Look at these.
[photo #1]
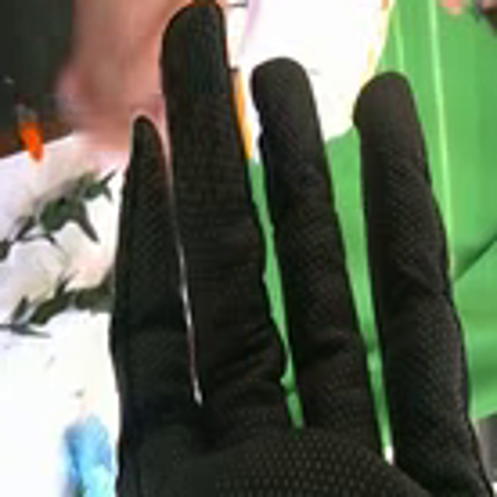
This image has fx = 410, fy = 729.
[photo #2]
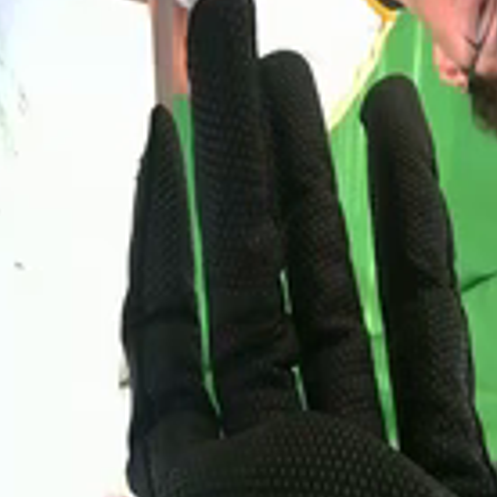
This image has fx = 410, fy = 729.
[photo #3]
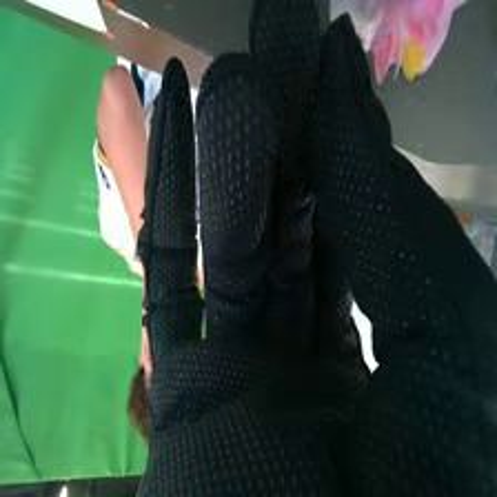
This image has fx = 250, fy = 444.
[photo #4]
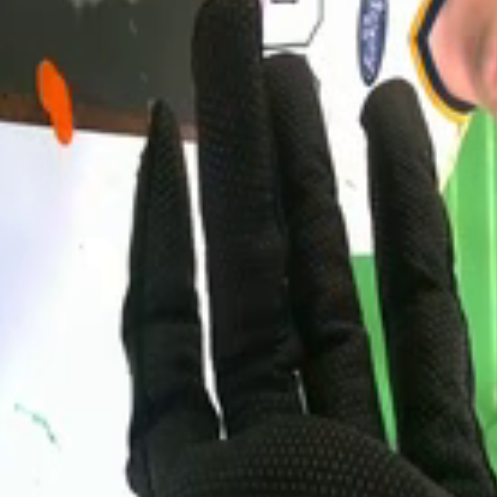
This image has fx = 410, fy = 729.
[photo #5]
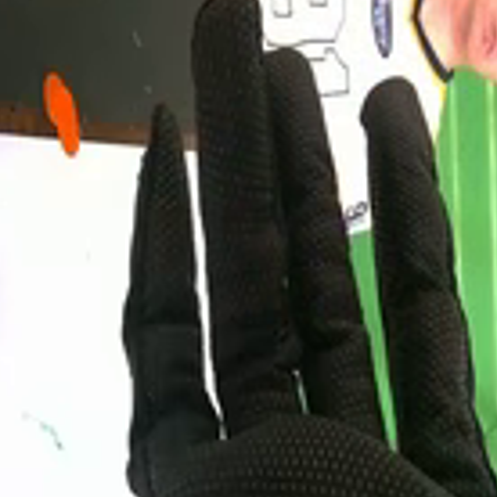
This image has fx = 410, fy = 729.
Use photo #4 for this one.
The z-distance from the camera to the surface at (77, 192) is 200 mm.
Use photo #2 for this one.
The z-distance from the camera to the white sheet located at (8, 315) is 211 mm.
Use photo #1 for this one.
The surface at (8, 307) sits 209 mm from the camera.
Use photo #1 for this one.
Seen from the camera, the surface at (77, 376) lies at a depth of 244 mm.
